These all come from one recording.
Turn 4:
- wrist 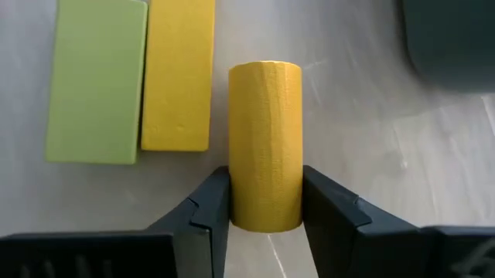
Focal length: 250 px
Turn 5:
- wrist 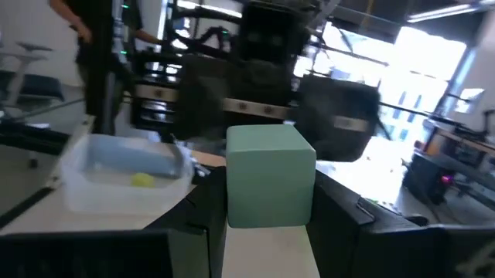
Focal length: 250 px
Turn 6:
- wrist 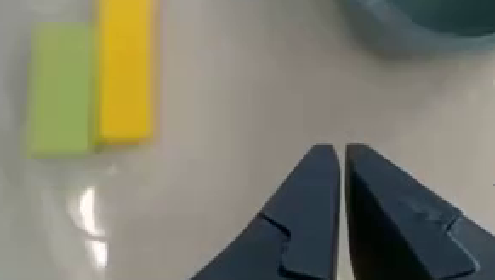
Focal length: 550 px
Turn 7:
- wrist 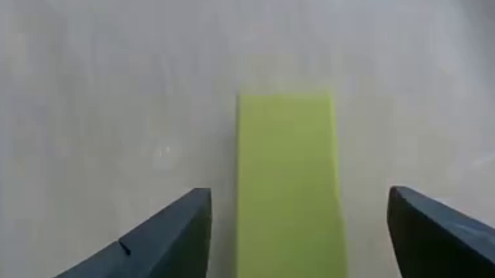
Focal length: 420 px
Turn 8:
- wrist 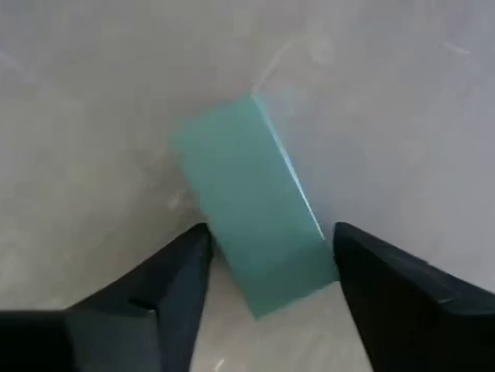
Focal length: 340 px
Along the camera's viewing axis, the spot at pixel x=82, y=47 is 10.4cm out.
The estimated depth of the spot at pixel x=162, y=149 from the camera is 10.6cm.
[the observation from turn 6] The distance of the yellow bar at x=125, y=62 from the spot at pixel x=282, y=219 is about 21.3cm.
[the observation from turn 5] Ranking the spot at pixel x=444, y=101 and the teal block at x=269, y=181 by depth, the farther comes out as the spot at pixel x=444, y=101.
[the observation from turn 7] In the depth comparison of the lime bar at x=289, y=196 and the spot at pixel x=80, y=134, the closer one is the lime bar at x=289, y=196.
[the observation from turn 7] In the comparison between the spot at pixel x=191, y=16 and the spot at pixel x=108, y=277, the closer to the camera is the spot at pixel x=108, y=277.
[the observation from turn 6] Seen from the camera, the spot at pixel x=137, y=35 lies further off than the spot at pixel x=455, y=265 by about 21.2cm.
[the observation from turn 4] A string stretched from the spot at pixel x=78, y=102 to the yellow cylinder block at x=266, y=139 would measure 7.3cm.
